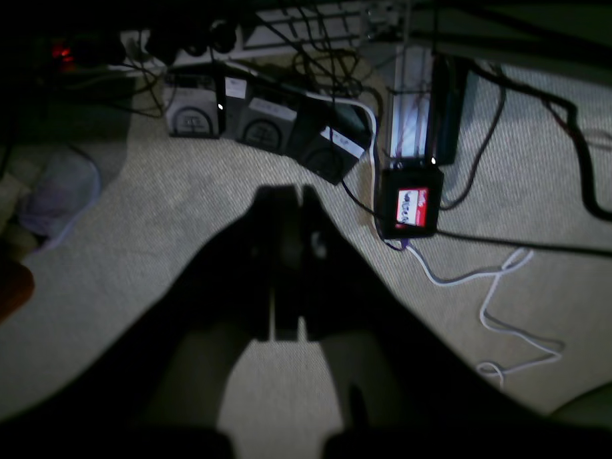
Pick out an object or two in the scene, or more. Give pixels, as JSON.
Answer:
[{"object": "red-and-white label", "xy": [410, 203]}, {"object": "loose white cable", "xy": [490, 293]}]

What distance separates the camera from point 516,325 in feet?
3.411

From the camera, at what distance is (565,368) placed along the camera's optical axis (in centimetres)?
110.1

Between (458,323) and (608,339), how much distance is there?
41.7 cm

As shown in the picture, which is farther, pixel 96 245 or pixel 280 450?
pixel 280 450

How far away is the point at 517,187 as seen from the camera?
0.859m

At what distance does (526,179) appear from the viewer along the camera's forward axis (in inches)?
33.44

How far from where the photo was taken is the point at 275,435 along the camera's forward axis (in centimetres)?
106.7

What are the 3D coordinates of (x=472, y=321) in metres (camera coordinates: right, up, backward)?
(0.460, -0.255, -1.035)

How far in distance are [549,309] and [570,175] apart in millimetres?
384

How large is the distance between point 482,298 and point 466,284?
6.7 centimetres

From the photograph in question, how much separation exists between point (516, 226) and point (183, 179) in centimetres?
79.2

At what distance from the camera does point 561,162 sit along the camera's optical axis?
827 millimetres

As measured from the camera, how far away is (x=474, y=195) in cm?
86.4

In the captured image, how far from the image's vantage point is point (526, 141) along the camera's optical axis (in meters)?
0.805

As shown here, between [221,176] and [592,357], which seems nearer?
[221,176]

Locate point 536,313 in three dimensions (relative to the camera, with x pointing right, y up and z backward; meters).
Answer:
(0.621, -0.229, -1.020)
